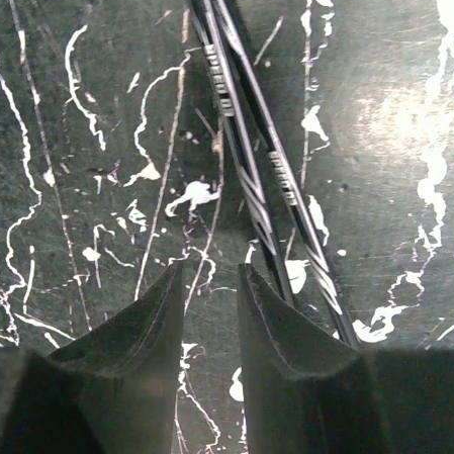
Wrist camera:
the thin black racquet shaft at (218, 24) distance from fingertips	3.1in
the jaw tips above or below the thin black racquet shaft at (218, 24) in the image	below
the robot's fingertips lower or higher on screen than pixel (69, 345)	higher
